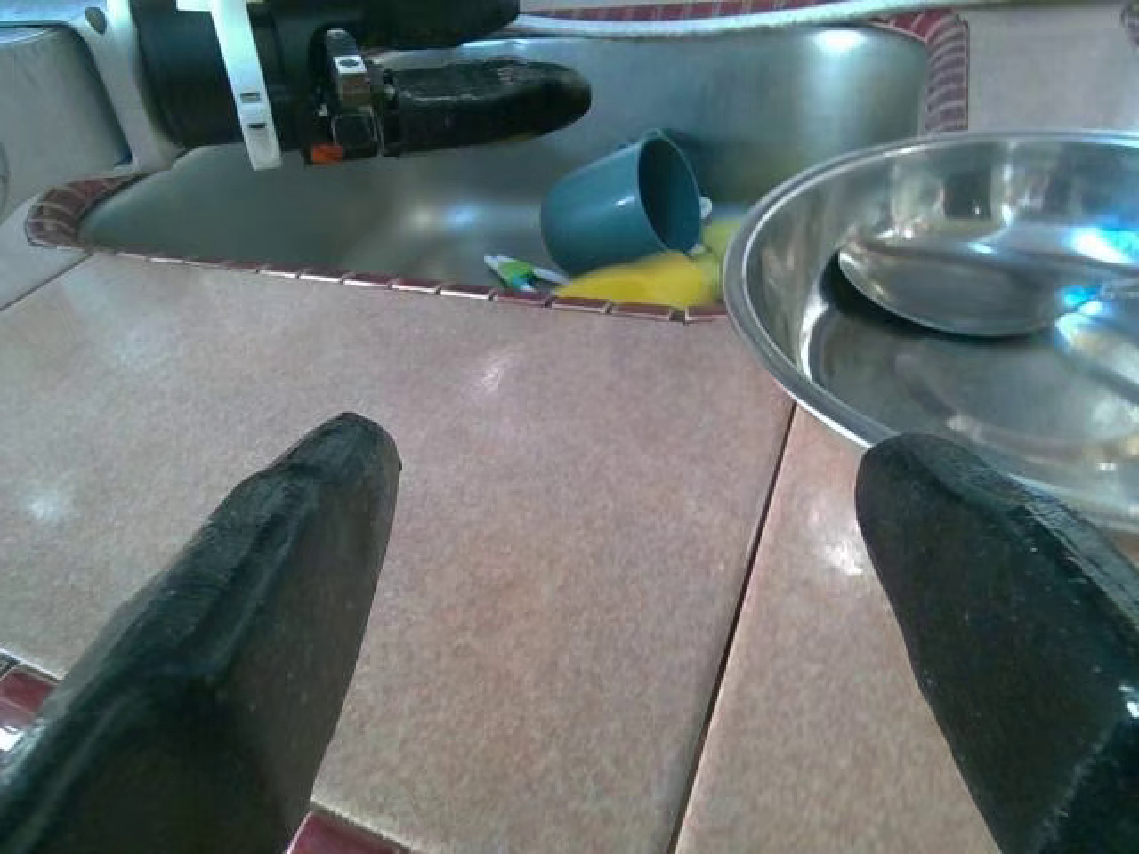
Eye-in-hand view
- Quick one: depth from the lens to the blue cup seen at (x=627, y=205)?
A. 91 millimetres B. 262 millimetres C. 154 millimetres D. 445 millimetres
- D
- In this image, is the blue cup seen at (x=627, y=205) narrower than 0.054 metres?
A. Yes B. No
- B
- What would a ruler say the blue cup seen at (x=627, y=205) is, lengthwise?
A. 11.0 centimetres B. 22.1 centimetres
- A
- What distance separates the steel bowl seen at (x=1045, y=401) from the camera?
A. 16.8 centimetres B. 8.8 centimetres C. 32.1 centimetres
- A
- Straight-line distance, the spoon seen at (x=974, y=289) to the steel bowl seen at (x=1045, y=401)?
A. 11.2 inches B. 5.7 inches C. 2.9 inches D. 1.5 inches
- D
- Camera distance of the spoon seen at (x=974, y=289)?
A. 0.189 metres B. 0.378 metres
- A
